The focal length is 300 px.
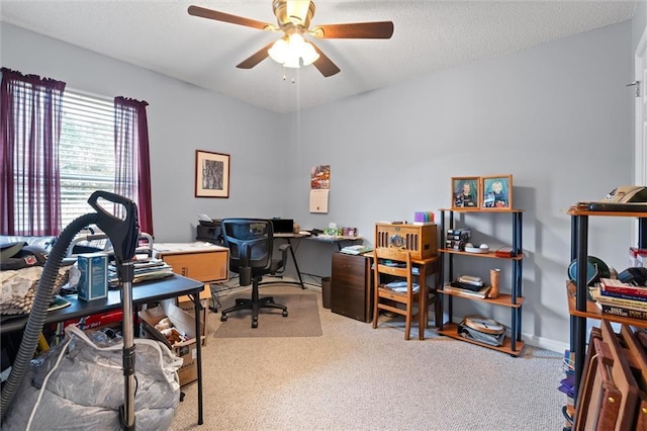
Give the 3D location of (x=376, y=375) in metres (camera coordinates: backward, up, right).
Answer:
(-2.07, -1.12, 0.37)

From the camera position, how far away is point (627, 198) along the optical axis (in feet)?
3.85

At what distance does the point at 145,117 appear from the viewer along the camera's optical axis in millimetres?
3137

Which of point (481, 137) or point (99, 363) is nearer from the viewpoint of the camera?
point (99, 363)

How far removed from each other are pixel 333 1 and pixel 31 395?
2.57 meters

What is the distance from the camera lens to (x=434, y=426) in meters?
1.60

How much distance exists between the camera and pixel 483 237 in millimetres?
2816

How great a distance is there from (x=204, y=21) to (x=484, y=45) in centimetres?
232

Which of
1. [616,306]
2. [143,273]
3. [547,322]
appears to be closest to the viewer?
[616,306]

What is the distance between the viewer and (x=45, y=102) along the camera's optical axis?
252 centimetres

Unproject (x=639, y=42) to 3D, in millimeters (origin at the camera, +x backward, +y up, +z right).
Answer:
(-1955, 1134, 2079)

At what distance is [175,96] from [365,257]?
282cm

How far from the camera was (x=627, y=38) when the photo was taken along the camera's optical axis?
218 centimetres

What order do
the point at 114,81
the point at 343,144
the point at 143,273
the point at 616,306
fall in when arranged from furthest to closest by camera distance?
1. the point at 343,144
2. the point at 114,81
3. the point at 143,273
4. the point at 616,306

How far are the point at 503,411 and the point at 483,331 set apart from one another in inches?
34.0

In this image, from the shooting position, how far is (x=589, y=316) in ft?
3.69

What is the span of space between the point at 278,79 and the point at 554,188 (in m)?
2.91

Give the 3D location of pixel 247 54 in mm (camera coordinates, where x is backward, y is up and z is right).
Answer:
(-2799, 1519, -719)

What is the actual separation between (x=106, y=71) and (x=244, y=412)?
3254 mm

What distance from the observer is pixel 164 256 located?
2662mm

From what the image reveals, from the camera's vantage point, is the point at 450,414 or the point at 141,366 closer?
the point at 141,366

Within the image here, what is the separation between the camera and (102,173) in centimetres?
292

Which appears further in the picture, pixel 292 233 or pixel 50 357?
pixel 292 233
